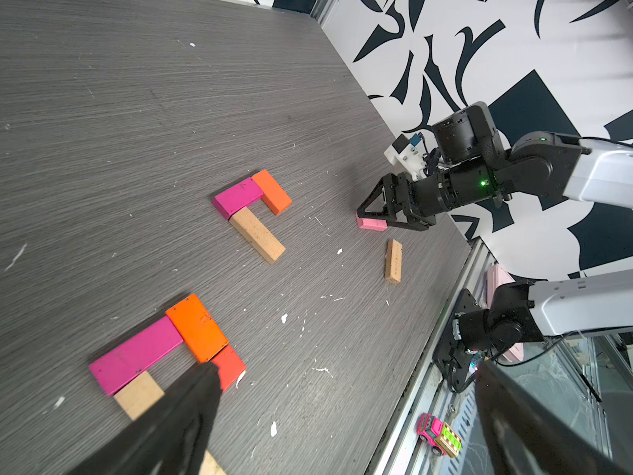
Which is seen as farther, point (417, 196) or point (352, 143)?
point (352, 143)

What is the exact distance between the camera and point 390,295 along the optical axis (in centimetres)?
44.7

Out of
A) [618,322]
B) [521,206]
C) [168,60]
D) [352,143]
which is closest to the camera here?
[618,322]

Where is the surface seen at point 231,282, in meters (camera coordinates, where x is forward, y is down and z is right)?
(0.325, 0.048, -0.098)

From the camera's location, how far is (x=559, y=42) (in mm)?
456

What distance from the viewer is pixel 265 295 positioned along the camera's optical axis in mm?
339

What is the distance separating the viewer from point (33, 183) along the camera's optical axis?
27.1 centimetres

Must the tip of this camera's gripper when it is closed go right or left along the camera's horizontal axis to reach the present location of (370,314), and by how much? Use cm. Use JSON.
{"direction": "right", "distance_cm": 7.7}

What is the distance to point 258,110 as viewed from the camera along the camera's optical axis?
18.03 inches

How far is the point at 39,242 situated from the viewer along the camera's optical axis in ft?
0.84

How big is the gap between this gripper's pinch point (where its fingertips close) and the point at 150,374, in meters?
0.23

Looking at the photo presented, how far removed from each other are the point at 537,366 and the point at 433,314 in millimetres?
356

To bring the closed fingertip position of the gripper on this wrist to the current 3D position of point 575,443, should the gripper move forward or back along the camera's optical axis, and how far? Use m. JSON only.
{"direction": "back", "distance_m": 0.039}

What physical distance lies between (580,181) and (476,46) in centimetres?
43.9

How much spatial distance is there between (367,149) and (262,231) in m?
0.35

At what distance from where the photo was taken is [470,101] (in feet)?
1.93

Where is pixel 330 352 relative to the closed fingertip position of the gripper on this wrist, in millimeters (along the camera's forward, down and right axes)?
(256, 94, 11)

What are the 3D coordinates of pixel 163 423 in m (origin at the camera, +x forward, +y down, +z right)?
(0.074, 0.045, -0.039)

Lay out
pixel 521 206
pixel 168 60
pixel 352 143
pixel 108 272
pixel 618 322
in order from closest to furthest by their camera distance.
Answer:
pixel 108 272 < pixel 618 322 < pixel 168 60 < pixel 352 143 < pixel 521 206

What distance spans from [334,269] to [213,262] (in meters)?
0.17

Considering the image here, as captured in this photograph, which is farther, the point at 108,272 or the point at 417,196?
the point at 417,196

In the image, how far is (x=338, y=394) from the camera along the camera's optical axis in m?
0.34

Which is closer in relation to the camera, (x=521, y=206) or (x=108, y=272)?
(x=108, y=272)

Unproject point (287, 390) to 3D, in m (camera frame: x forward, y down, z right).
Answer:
(0.310, 0.161, -0.031)

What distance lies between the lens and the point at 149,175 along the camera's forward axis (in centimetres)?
32.6

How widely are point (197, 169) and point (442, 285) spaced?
0.48 metres

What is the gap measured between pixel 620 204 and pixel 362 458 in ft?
1.31
